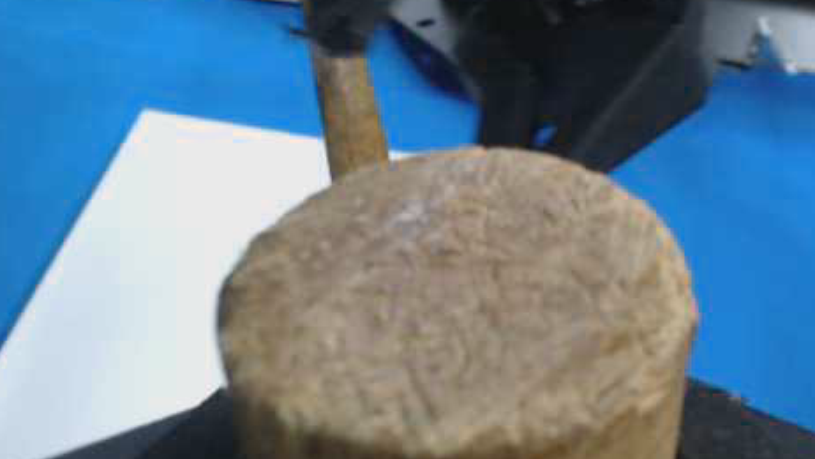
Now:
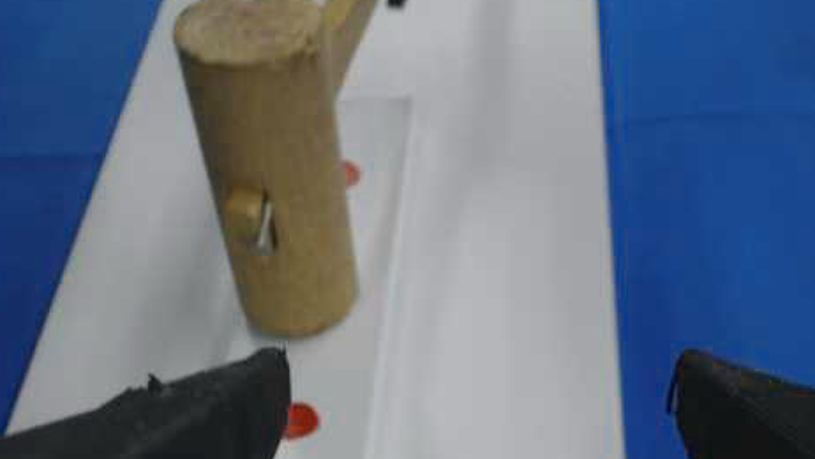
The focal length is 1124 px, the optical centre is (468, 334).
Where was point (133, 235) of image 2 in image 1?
out of view
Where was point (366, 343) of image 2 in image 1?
out of view
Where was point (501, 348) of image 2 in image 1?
out of view
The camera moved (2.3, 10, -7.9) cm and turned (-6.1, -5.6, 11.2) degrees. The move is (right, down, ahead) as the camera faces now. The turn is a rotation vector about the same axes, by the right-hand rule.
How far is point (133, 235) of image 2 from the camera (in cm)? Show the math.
In image 1: out of view, so can't triangulate
Depth: about 46.9 cm
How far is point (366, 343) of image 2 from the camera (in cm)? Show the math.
In image 1: out of view, so can't triangulate
Depth: about 40.0 cm
